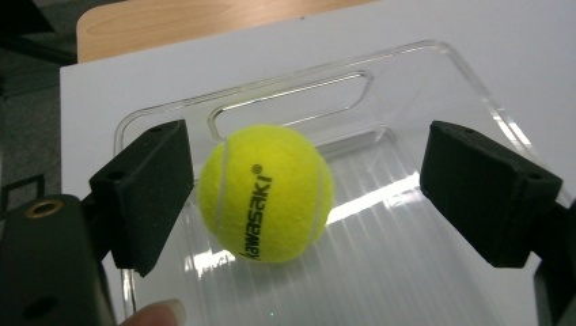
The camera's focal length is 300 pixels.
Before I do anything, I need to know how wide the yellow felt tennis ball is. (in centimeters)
6.0 cm, roughly.

